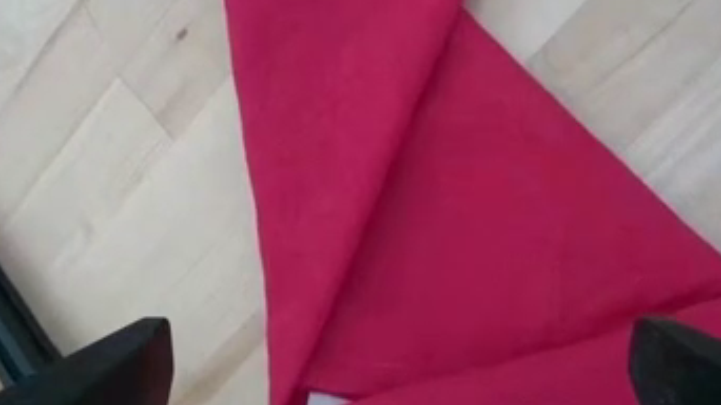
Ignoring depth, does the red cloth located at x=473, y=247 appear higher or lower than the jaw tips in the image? higher
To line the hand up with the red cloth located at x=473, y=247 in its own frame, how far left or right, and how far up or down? 1.4 inches to the right, 1.3 inches down
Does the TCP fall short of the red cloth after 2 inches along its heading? yes
